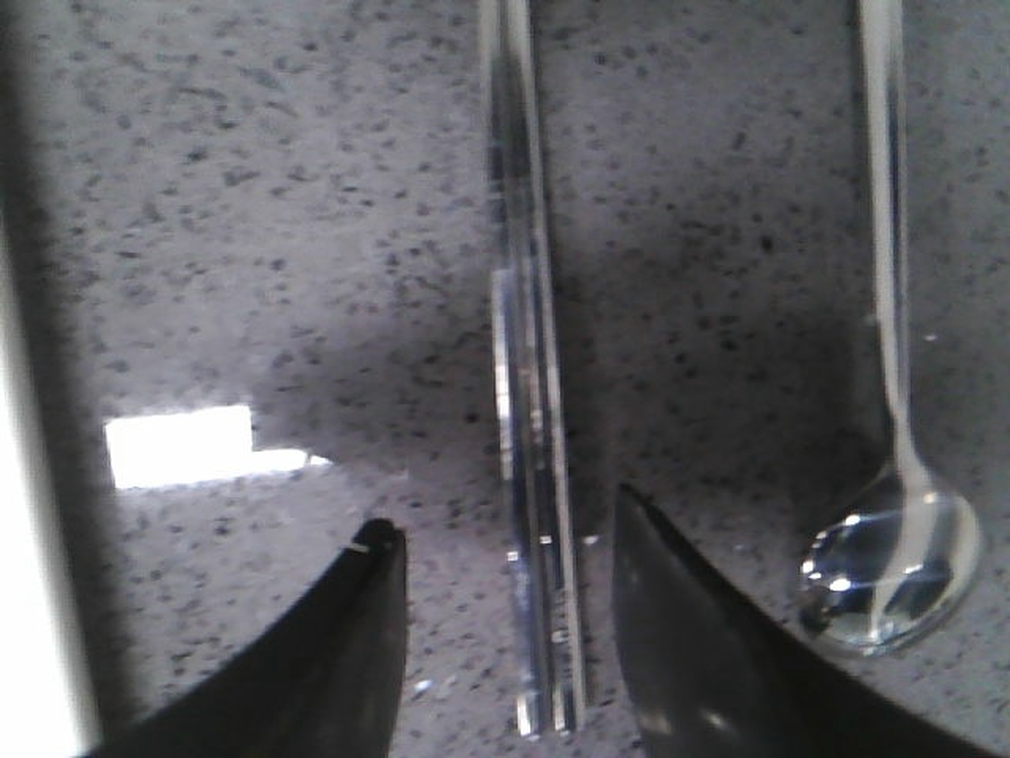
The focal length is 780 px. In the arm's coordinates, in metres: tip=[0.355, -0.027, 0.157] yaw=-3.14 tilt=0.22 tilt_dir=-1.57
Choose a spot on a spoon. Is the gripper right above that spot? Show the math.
Spoon: pixel (886, 572)
Where the gripper would land: (517, 487)
Offset right in the picture ≈ 0.076 m
Offset up in the picture ≈ -0.021 m
Picture right, in the arm's axes = (cos(yaw), sin(yaw)) = (cos(-3.14), sin(-3.14)) = (-1.000, -0.002)
Picture up, in the arm's axes = (-sin(yaw), cos(yaw)) = (0.002, -1.000)
Move = offset right × picture right + offset up × picture up = 0.076 × (-1.000, -0.002) + (-0.021) × (0.002, -1.000) = (-0.076, 0.021) m
Target = tip + move = (0.355, -0.027) + (-0.076, 0.021) = (0.279, -0.006) m
Distance to move = √((-0.076)² + 0.021²) = 0.079 m
Lined up (within 0.02 m)? 0.079 ≥ 0.02, so no
